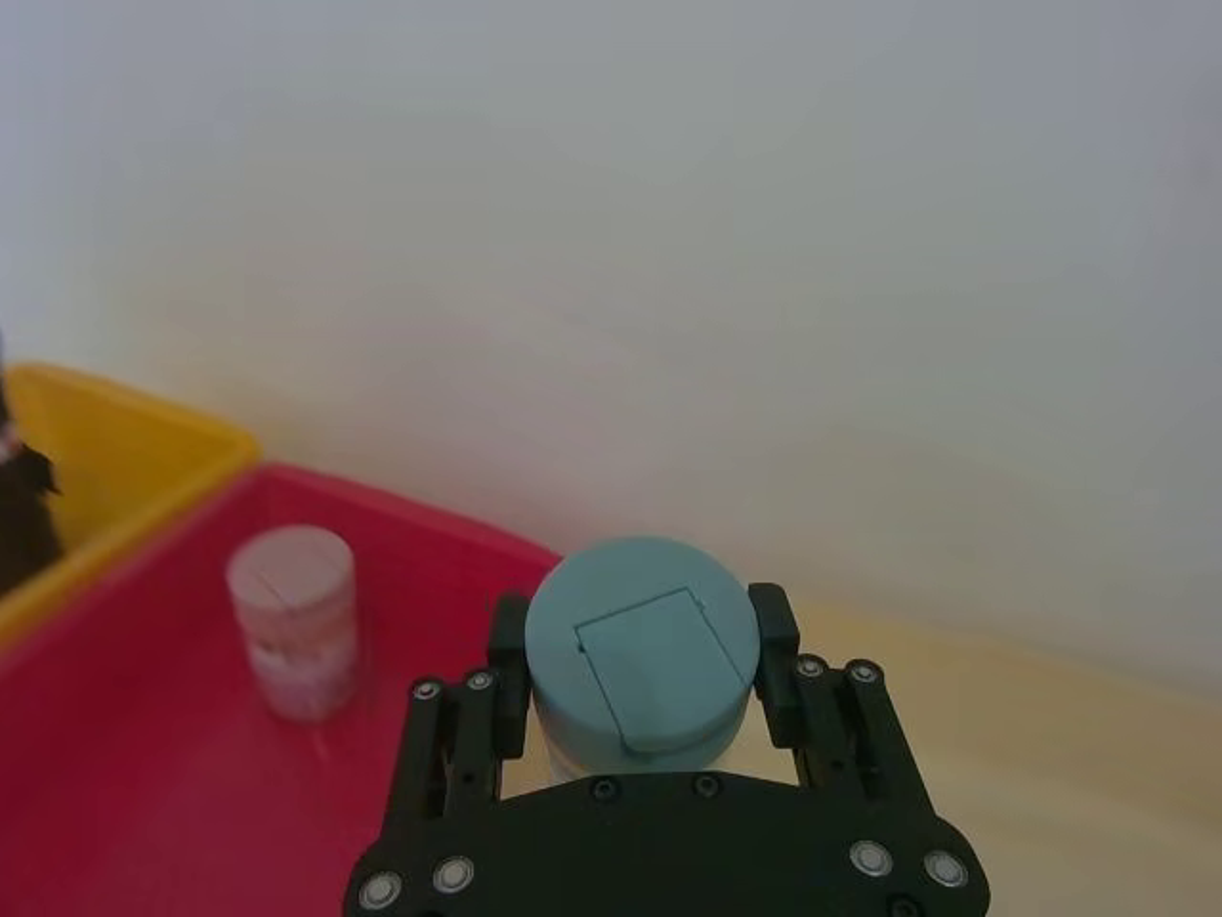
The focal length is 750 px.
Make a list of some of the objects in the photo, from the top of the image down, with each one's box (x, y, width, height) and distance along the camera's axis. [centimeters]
1. yellow plastic bin: [0, 363, 260, 288]; 43.7 cm
2. red plastic bin: [0, 466, 558, 451]; 32.0 cm
3. pink lidded bottle: [227, 525, 132, 197]; 30.7 cm

